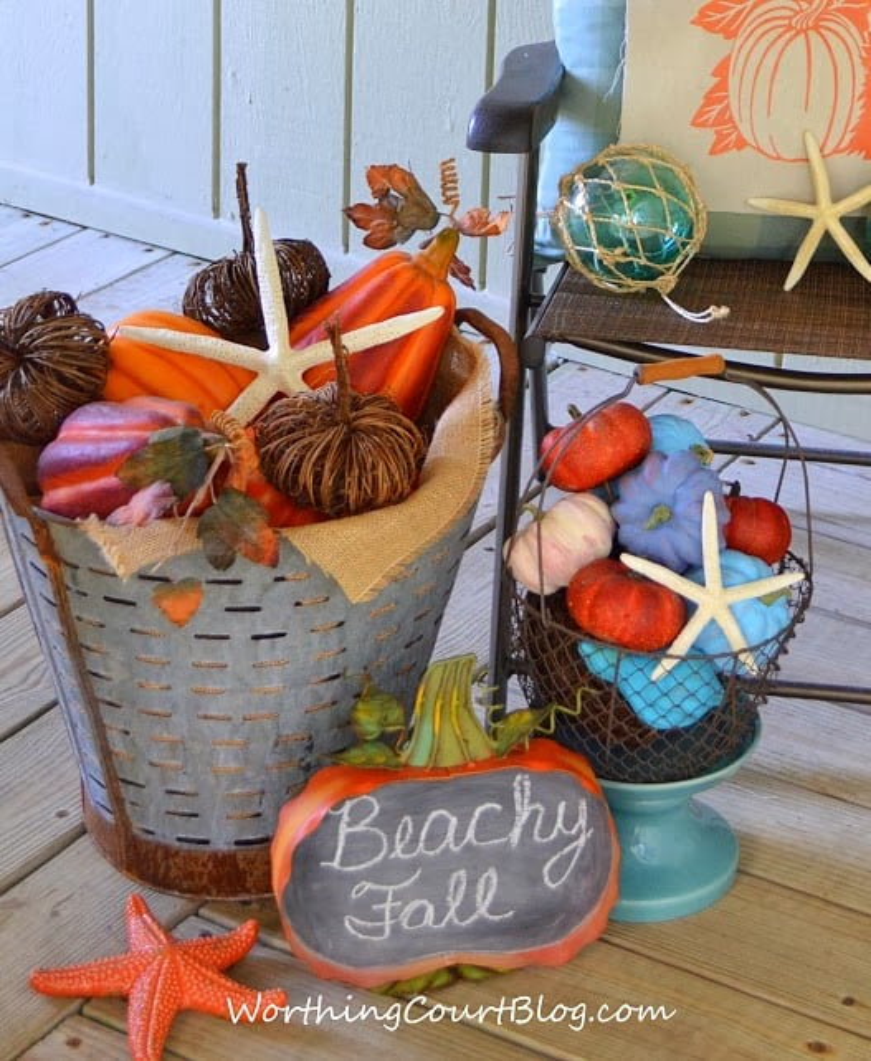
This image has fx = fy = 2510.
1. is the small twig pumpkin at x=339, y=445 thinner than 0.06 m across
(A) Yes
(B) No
B
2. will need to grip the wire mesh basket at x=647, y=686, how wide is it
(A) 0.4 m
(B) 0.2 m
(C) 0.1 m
B
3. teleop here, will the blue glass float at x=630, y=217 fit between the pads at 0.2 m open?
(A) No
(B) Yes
B
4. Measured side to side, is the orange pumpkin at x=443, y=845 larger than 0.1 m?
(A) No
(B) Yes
B
